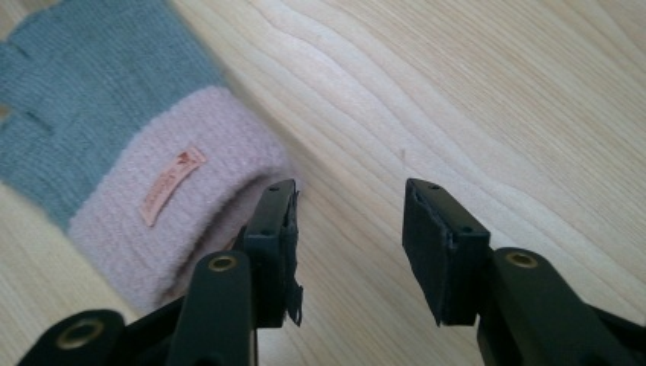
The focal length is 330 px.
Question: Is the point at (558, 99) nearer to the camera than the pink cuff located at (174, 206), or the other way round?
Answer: the pink cuff located at (174, 206)

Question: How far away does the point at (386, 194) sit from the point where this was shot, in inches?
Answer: approximately 6.1 inches

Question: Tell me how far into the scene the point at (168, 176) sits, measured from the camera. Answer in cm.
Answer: approximately 11.8 centimetres

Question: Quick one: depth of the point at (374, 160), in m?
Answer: approximately 0.159 metres

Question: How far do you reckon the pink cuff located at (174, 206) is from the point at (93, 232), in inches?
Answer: approximately 1.4 inches

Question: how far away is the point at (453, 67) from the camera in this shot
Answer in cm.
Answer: approximately 16.8 centimetres

